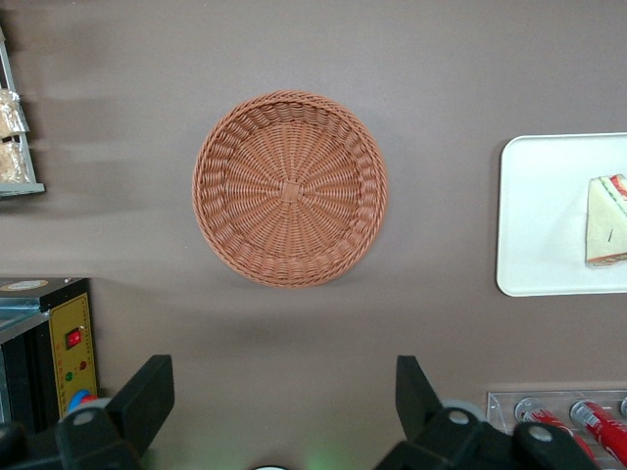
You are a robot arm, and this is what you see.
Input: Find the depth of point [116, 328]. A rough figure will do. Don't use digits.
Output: Sixty-six centimetres
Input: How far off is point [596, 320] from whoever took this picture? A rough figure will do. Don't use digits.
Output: Sixty-six centimetres
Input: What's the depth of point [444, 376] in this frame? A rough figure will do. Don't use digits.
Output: Sixty-seven centimetres
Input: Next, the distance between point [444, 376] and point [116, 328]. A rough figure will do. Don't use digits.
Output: Fifty-eight centimetres
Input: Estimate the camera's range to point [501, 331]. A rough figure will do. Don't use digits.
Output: Sixty-six centimetres
